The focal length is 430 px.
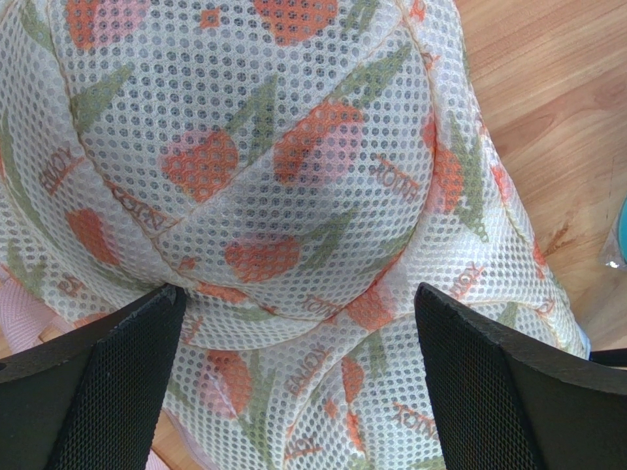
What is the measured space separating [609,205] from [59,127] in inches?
9.83

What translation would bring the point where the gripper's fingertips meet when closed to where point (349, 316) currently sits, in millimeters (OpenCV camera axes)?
(19, 9, 5)

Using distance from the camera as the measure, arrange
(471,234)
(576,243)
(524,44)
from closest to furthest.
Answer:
(471,234) → (524,44) → (576,243)

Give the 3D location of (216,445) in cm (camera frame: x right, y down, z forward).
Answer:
(-3.7, 8.0, 15.7)

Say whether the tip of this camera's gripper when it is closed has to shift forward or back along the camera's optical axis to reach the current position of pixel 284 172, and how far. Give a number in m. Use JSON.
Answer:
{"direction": "back", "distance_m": 0.030}

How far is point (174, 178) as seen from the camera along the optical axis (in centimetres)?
11.3

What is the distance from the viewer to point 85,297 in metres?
0.14

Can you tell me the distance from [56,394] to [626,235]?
269mm

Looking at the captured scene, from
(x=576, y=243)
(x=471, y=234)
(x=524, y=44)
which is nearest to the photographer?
(x=471, y=234)

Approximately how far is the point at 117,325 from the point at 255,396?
71 millimetres

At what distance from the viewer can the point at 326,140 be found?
11.9 cm

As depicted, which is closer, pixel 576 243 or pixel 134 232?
pixel 134 232

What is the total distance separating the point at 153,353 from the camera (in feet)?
0.39

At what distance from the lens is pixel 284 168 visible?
118 millimetres

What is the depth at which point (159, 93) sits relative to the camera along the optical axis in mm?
106

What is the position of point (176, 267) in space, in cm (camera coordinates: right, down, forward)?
(-4.1, 1.0, 12.6)

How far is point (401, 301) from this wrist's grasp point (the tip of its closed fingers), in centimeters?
3.7

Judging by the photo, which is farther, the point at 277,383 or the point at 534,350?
the point at 277,383

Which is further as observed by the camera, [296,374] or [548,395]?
[296,374]

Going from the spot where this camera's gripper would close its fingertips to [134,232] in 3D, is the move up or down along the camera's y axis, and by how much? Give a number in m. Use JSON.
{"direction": "up", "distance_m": 0.021}

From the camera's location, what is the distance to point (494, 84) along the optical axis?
0.19 m

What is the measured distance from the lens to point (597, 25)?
0.639 feet

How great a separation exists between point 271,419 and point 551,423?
108mm

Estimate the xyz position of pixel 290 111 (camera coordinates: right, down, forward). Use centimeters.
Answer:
(-0.6, -3.3, 11.4)

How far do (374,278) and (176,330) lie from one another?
6.9cm

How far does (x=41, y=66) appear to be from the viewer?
10.5cm

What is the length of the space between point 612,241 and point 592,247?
0.01 m
